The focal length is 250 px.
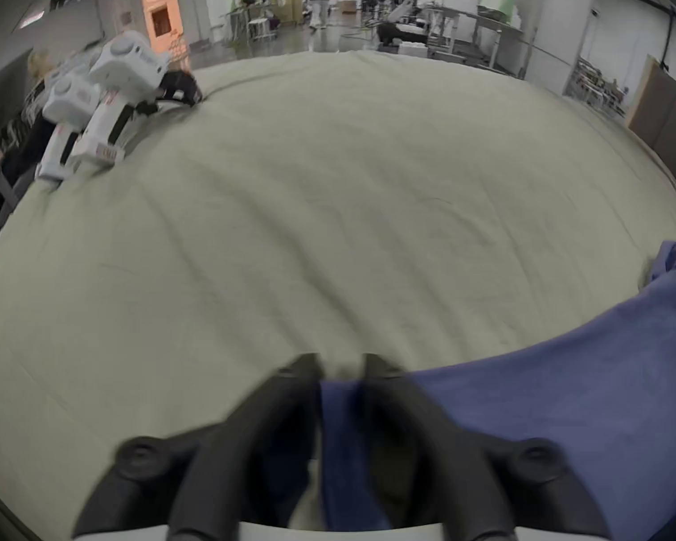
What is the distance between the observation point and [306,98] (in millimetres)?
286

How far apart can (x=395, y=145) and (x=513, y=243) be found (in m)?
0.139

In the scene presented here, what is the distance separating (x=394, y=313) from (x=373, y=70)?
0.461 metres

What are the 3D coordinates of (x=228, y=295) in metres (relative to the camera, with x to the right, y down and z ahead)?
(-0.063, 0.015, 0.138)

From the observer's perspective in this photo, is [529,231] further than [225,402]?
Yes

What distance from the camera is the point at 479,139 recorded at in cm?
23.0

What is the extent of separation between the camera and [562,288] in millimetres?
131

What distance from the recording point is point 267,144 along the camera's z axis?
22.2 cm

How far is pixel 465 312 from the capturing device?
128 millimetres

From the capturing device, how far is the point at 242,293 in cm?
13.9

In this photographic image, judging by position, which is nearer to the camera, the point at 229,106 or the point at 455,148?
the point at 455,148

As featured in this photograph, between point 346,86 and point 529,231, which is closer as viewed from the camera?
point 529,231

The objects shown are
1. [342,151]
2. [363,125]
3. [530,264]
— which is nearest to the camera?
[530,264]

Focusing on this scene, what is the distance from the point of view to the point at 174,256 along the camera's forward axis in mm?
153

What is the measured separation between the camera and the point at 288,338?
0.410ft

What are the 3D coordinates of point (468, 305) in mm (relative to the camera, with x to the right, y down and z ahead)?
(73, 21, 130)

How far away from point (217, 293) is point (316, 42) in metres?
4.356

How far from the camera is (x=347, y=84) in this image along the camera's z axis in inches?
12.47

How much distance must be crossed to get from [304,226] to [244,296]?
0.197 feet

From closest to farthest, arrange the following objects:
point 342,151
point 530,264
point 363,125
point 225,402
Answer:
point 225,402, point 530,264, point 342,151, point 363,125

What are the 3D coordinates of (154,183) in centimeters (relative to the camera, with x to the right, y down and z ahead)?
(-18.6, -8.3, 20.2)

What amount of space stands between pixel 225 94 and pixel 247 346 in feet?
1.365

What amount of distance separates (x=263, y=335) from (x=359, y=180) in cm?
13.3
